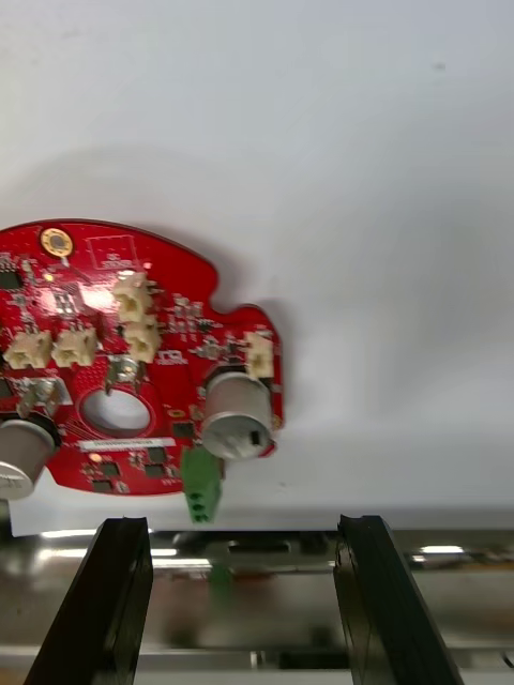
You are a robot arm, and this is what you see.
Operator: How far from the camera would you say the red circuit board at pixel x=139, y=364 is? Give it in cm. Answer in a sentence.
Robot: I'd say 10.3 cm.
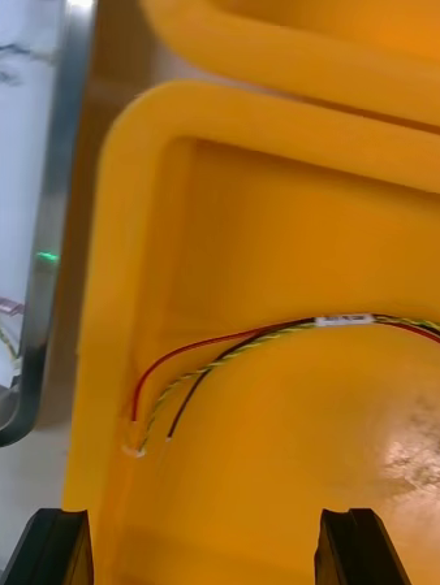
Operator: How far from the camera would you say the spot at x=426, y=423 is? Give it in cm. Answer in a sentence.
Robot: I'd say 24.8 cm.
